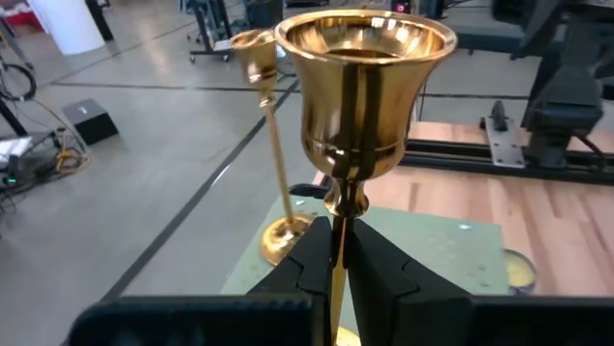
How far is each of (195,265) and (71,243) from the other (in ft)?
2.668

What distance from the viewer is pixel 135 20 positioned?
17.121 feet

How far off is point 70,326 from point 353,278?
1.779 meters

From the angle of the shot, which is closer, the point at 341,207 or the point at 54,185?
the point at 341,207

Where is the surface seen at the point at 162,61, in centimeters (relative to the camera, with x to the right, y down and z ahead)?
(-196.6, -151.2, 427.0)

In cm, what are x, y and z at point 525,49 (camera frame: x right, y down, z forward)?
(16.4, -9.2, 23.2)

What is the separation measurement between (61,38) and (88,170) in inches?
132.59

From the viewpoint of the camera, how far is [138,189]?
210.7 centimetres

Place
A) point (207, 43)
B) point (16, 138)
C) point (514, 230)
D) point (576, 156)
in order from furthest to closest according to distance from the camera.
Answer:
point (207, 43) → point (16, 138) → point (576, 156) → point (514, 230)

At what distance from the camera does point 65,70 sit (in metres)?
4.400

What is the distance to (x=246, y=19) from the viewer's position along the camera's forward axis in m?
3.972

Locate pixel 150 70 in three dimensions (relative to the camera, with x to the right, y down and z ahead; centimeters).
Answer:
(-200.9, -131.8, 403.8)

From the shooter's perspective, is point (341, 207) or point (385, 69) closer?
point (385, 69)

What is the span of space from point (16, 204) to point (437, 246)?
280.0 cm

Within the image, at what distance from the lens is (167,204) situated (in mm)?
1955

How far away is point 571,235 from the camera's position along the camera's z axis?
449 millimetres

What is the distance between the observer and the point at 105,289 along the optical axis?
4.924ft

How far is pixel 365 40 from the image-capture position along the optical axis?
0.093 metres

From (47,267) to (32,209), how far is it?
0.654m

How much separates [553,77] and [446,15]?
0.565 m

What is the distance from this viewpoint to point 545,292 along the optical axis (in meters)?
0.388

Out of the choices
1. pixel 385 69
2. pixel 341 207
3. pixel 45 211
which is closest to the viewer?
pixel 385 69

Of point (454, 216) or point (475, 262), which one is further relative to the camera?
point (454, 216)
